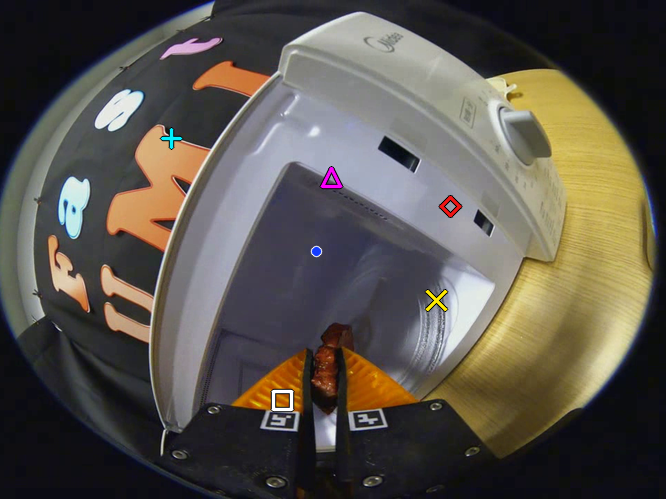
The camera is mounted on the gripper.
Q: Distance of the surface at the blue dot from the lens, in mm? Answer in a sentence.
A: The distance between the lens and the surface at the blue dot is 309 millimetres.
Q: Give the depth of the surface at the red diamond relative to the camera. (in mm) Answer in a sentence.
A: The camera sees the surface at the red diamond at a depth of 108 millimetres.
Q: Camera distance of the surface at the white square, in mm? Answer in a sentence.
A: The depth at the surface at the white square is 75 millimetres.
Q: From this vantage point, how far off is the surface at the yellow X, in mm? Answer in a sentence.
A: The camera sees the surface at the yellow X at a depth of 188 millimetres.
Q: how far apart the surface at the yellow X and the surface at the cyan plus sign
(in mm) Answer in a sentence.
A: The straight-line distance between the surface at the yellow X and the surface at the cyan plus sign is 657 millimetres.
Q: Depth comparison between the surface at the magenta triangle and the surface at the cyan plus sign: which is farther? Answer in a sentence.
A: Between the surface at the magenta triangle and the surface at the cyan plus sign, the one lying at greater depth is the surface at the cyan plus sign.
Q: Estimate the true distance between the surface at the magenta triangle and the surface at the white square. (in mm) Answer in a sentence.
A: A string stretched from the surface at the magenta triangle to the surface at the white square would measure 111 millimetres.
